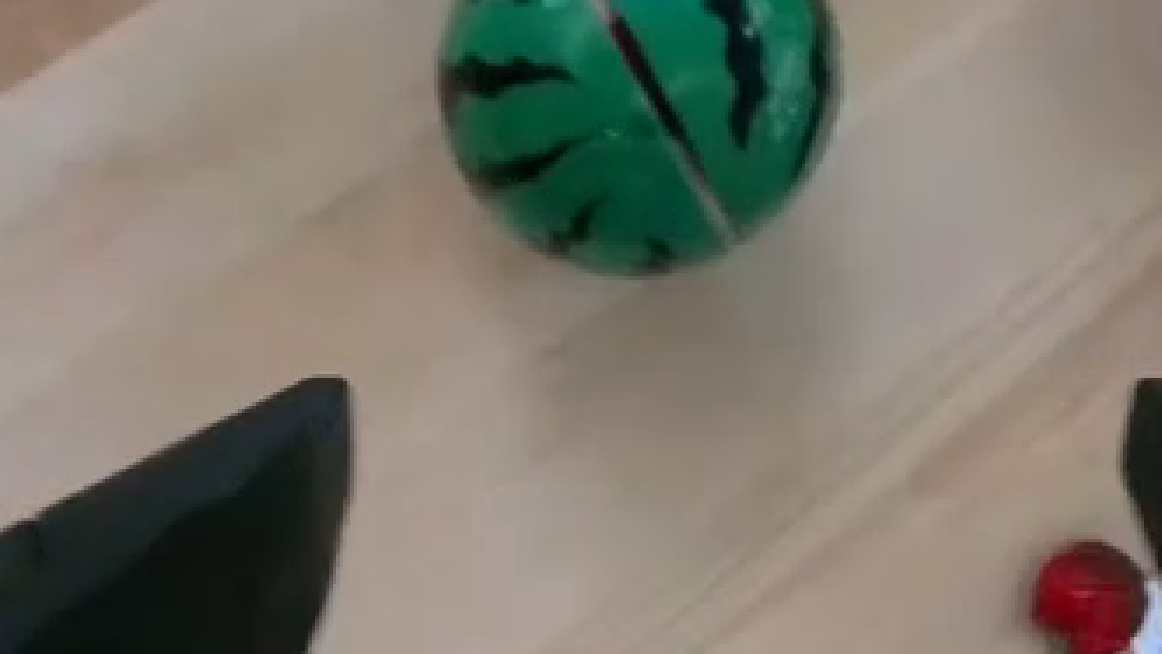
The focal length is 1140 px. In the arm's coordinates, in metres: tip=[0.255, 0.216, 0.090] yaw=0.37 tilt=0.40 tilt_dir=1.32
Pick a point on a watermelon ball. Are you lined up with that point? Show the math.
Watermelon ball: pixel (642, 43)
Spot straight below the gripper: (583, 330)
Error right in the image ≈ -0.002 m
Error up in the image ≈ 0.044 m
Image right, in the arm's axes = (cos(yaw), sin(yaw)) = (cos(0.37), sin(0.37)) = (0.932, 0.362)
Image up, in the arm's axes = (-sin(yaw), cos(yaw)) = (-0.362, 0.932)
Move = error right × image right + error up × image up = -0.002 × (0.932, 0.362) + 0.044 × (-0.362, 0.932) = (-0.018, 0.040) m
Goal = tip + move = (0.255, 0.216) + (-0.018, 0.040) = (0.237, 0.256) m
Length of the move = √((-0.018)² + 0.040²) = 0.044 m
Lined up (within 0.02 m)? 0.044 ≥ 0.02, so no
